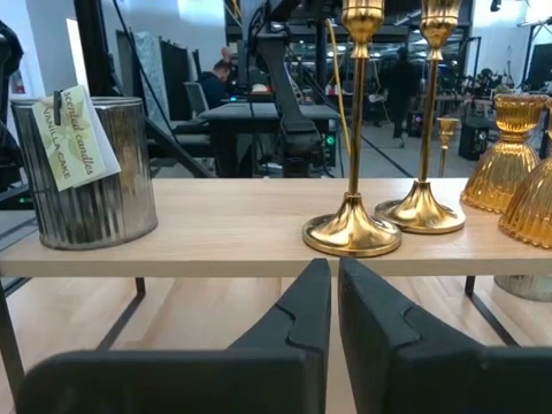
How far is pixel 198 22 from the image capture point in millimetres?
5048

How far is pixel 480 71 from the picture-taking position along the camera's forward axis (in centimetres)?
439.5

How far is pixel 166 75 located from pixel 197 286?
4.714m

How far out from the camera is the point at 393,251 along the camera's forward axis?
0.756 feet

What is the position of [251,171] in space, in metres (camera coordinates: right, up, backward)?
(-0.080, 0.117, -1.260)

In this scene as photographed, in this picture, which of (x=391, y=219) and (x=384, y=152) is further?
(x=384, y=152)

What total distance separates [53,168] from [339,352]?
28.7cm

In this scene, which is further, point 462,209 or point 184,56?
point 184,56

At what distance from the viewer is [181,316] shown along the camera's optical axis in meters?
0.418

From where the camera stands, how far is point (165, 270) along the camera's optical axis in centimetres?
23.0

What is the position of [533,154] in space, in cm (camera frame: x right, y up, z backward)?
(21.1, 4.3, -29.2)

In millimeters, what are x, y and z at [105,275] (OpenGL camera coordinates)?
(-103, -42, -233)

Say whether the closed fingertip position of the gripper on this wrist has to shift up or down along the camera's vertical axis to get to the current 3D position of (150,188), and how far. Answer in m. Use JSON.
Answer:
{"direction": "up", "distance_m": 0.032}

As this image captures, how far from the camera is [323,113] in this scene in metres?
1.147

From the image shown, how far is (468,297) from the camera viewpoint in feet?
1.437

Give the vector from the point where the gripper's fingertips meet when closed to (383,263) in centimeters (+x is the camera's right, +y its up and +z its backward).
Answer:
(4.7, -1.5, -11.3)

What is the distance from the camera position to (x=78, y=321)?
416mm

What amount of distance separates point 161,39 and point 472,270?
17.252ft

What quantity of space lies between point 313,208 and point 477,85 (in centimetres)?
507.6

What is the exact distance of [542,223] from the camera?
0.231m

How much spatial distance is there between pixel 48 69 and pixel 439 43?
5.394 meters

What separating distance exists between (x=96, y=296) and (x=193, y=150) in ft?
2.728

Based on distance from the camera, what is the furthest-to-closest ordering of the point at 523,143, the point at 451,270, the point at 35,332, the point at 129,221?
the point at 35,332
the point at 523,143
the point at 129,221
the point at 451,270

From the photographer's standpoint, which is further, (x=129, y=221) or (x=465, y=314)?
(x=465, y=314)

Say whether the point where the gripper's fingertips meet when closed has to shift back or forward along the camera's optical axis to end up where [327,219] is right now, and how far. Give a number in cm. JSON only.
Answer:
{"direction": "forward", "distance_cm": 15.6}

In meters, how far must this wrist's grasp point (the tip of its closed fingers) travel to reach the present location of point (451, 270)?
0.145

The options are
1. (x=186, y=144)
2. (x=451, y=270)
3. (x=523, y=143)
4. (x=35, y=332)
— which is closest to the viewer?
(x=451, y=270)
